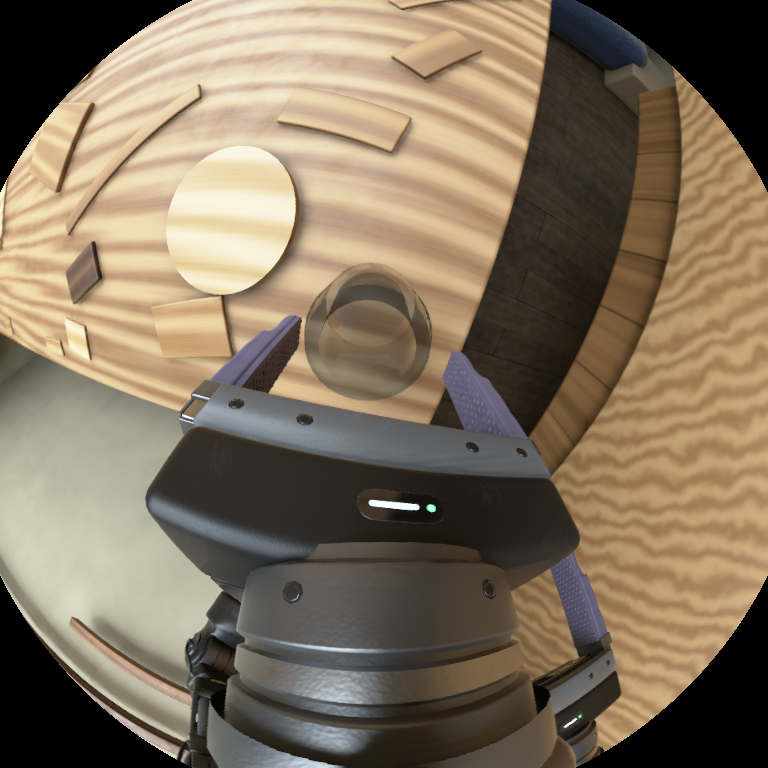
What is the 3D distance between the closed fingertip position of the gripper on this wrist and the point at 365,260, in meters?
0.118

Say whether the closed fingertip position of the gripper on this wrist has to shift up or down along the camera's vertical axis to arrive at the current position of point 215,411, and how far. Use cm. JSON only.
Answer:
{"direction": "down", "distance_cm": 3.3}

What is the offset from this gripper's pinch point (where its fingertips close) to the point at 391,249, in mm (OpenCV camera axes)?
(14, -111, 55)

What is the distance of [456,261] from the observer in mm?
245

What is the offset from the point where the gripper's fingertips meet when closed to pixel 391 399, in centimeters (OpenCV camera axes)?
(1.6, 4.6, 15.0)

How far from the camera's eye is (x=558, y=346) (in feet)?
3.547

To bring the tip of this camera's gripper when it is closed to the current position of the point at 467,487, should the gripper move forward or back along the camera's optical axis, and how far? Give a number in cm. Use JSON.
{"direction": "back", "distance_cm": 12.4}

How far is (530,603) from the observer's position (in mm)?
348

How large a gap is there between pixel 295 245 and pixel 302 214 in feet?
0.112

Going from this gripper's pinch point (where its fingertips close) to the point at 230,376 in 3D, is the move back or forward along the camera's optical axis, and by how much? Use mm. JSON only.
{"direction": "back", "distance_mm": 93}

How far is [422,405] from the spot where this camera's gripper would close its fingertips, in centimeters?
17.5

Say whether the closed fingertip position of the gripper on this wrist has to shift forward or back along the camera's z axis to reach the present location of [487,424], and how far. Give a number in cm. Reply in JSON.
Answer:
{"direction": "back", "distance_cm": 6.3}

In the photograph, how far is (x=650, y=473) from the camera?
0.734 feet

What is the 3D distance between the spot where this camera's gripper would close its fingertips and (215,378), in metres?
0.116

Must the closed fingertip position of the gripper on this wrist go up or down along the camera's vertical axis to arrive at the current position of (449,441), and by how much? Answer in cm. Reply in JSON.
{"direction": "down", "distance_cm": 4.3}

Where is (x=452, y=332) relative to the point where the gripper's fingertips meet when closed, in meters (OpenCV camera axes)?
(0.085, -0.034, 0.104)

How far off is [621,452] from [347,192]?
1.756 ft

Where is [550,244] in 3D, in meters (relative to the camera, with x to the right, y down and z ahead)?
(0.708, -0.593, 0.829)

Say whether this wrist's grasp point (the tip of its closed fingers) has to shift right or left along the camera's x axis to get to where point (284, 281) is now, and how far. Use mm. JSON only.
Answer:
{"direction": "left", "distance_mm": 101}
